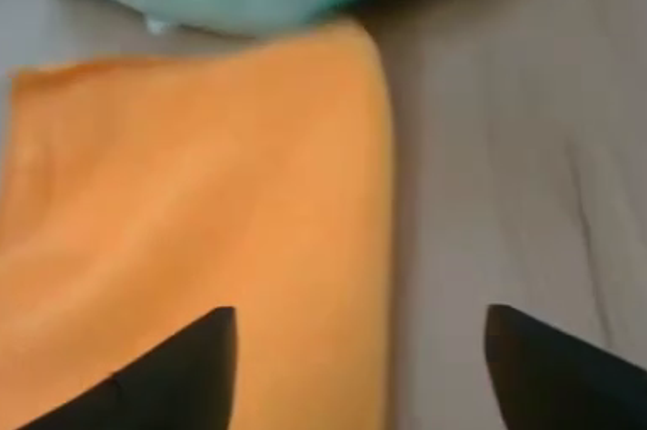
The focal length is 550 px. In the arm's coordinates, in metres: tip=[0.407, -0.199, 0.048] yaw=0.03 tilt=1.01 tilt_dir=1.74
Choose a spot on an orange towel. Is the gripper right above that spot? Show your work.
Orange towel: pixel (195, 197)
Spot straight below the gripper: (393, 419)
Gap right in the image ≈ -0.064 m
Gap up in the image ≈ 0.081 m
Image right, in the arm's axes = (cos(yaw), sin(yaw)) = (cos(0.03), sin(0.03)) = (1.000, 0.030)
Image up, in the arm's axes = (-sin(yaw), cos(yaw)) = (-0.030, 1.000)
Move = gap right × image right + gap up × image up = -0.064 × (1.000, 0.030) + 0.081 × (-0.030, 1.000) = (-0.066, 0.079) m
Goal = tip + move = (0.407, -0.199) + (-0.066, 0.079) = (0.341, -0.120) m
Distance to move = √((-0.066)² + 0.079²) = 0.103 m
Lined up (within 0.02 m)? 0.103 ≥ 0.02, so no
